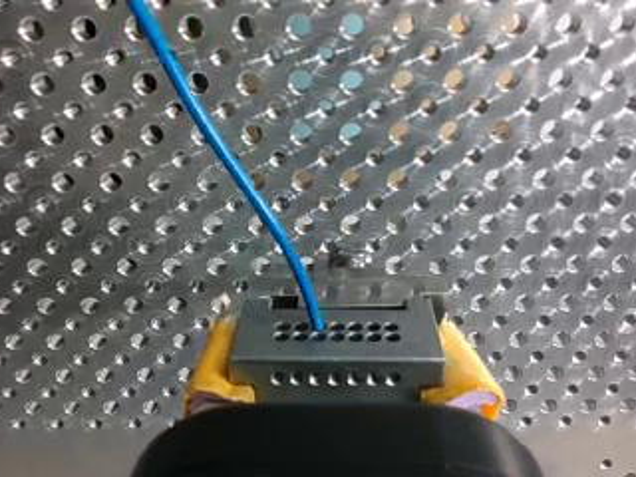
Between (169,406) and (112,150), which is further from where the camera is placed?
(169,406)

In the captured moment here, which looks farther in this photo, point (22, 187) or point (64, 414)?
point (64, 414)

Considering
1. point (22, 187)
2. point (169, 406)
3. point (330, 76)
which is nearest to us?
point (330, 76)

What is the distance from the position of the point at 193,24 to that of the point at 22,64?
6.9cm

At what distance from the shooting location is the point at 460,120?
24.1 cm

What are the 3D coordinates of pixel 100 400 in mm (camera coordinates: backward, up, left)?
(-303, -82, 110)

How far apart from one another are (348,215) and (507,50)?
0.090m

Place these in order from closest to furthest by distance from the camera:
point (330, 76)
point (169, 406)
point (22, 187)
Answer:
point (330, 76), point (22, 187), point (169, 406)

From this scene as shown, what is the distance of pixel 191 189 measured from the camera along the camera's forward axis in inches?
10.04

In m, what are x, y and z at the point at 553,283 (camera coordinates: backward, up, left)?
(-0.271, -0.020, -0.108)

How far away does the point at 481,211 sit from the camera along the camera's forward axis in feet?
0.843

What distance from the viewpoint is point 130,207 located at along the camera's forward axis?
25.9cm

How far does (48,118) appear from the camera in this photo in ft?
0.800

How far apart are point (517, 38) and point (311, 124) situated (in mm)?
85

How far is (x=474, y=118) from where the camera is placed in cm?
24.0

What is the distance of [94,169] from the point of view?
25.2cm

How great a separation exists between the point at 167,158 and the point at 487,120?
13.1 centimetres

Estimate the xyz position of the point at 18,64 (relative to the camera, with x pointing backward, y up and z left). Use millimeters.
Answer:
(-236, 67, 115)

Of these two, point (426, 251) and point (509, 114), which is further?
point (426, 251)

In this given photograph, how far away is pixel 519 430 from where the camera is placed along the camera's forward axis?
30.6 cm

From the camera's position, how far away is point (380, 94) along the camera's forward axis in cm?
23.7

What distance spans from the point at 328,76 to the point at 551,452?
0.227 m

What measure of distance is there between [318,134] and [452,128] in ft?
0.177
